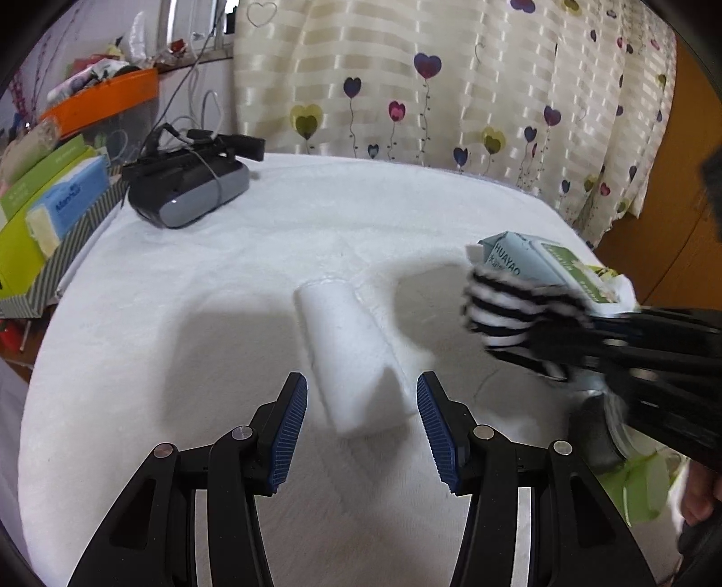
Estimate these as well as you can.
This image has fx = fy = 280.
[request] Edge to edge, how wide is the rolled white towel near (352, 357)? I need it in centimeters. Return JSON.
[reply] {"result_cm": 4.7}
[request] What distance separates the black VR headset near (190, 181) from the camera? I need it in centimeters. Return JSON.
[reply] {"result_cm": 22.0}
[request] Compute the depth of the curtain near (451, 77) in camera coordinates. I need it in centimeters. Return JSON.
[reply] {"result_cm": 41.9}
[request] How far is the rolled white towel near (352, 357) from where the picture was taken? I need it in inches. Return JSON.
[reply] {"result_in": 6.0}
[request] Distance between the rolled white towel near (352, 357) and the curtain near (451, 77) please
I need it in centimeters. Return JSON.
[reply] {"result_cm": 61.5}
